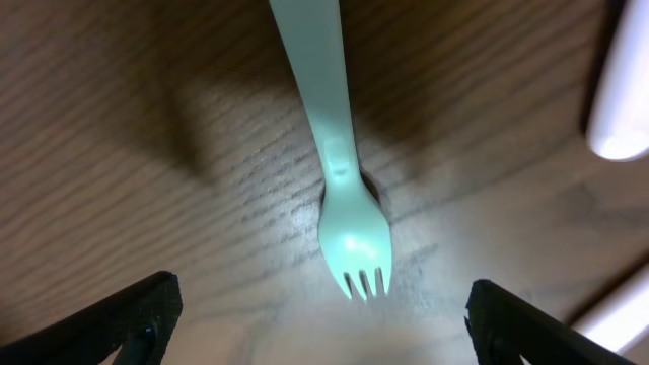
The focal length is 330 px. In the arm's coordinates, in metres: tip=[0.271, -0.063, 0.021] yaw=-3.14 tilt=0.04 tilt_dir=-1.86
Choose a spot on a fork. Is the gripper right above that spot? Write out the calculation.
Fork: pixel (355, 239)
Spot straight below the gripper: (320, 244)
Gap right in the image ~ 0.012 m
Gap up in the image ~ 0.004 m
Image right, in the arm's axes = (cos(yaw), sin(yaw)) = (cos(-3.14), sin(-3.14)) = (-1.000, -0.002)
Image up, in the arm's axes = (-sin(yaw), cos(yaw)) = (0.002, -1.000)
Move = gap right * image right + gap up * image up = 0.012 * (-1.000, -0.002) + 0.004 * (0.002, -1.000) = (-0.012, -0.004) m
New position = tip + move = (0.271, -0.063) + (-0.012, -0.004) = (0.259, -0.067) m
Length of the move = sqrt((-0.012)**2 + (-0.004)**2) = 0.013 m
Lined up (within 0.02 m)? 0.013 < 0.02, so yes
